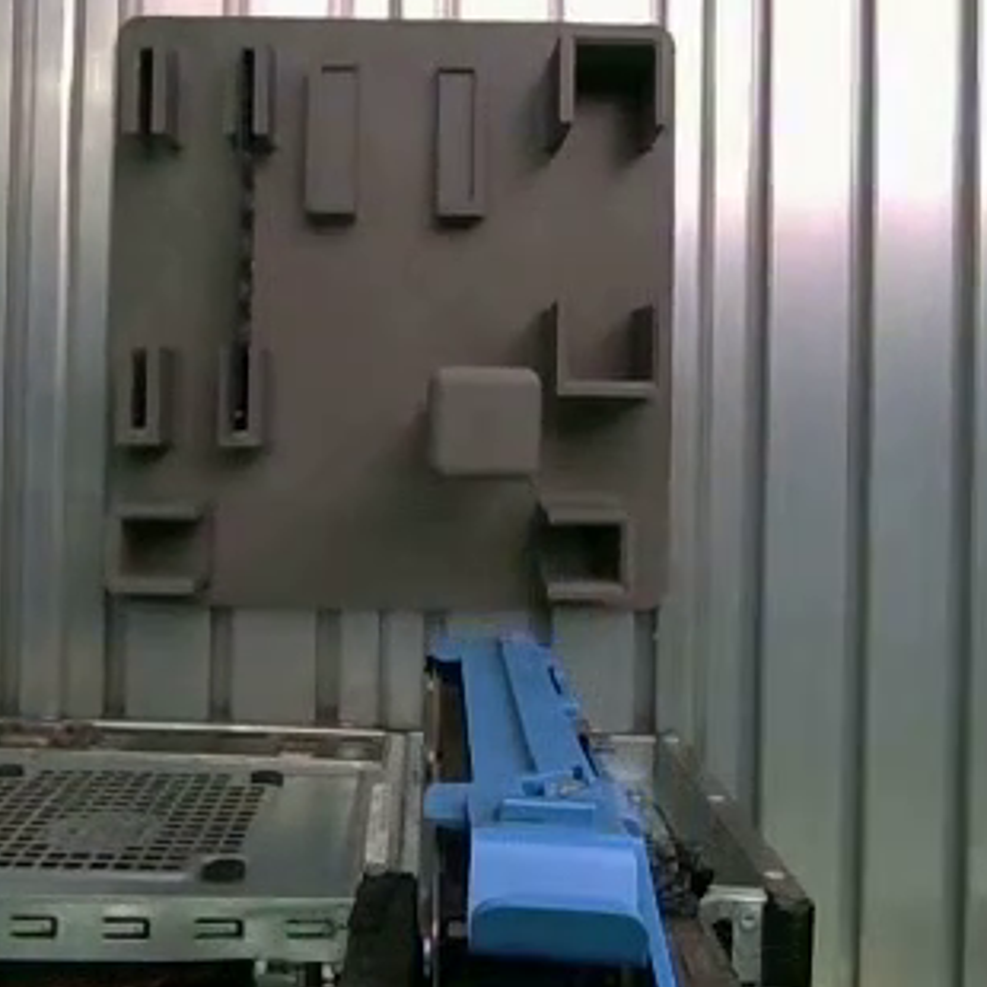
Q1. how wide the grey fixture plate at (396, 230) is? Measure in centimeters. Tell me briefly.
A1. For the grey fixture plate at (396, 230), the width is 20.0 cm.

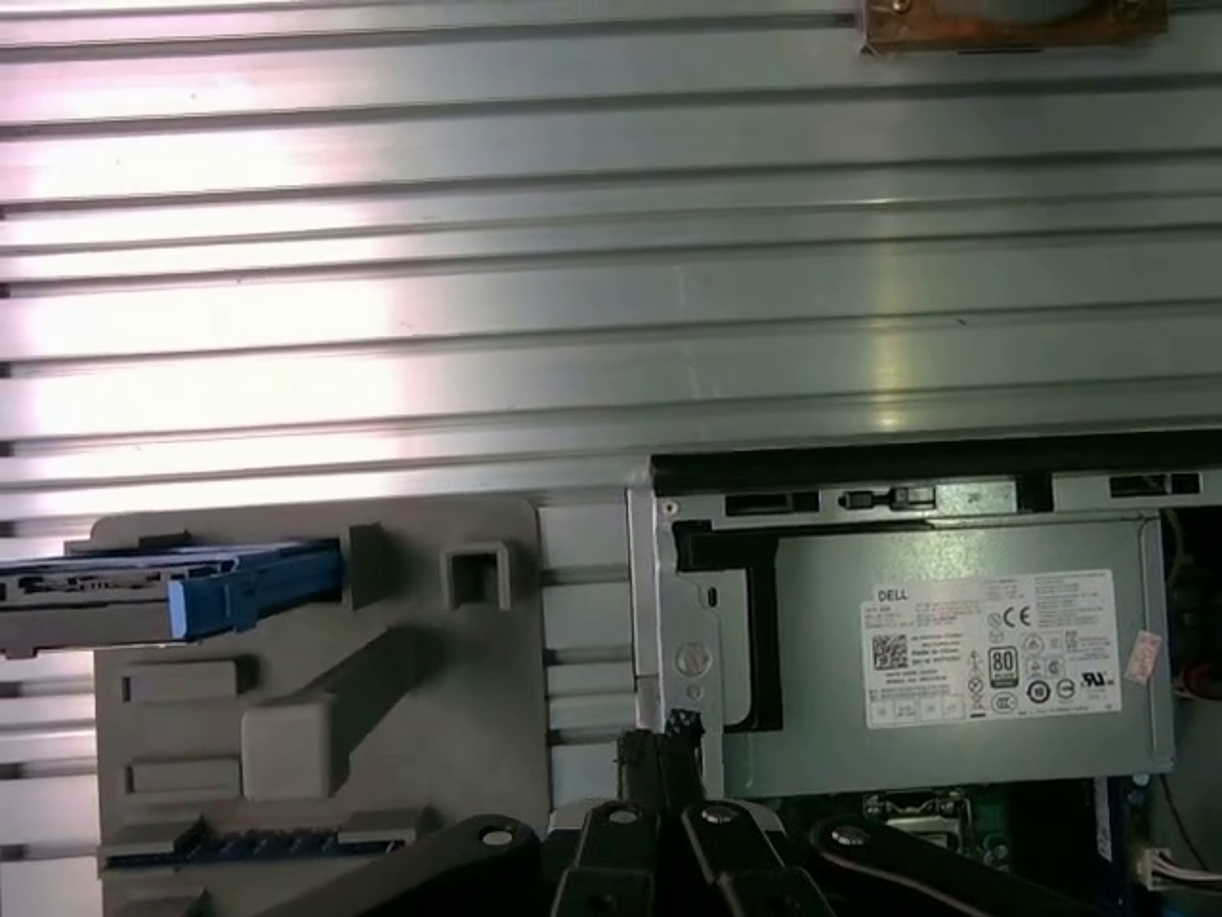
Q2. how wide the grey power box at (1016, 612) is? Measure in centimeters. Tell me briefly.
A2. For the grey power box at (1016, 612), the width is 7.6 cm.

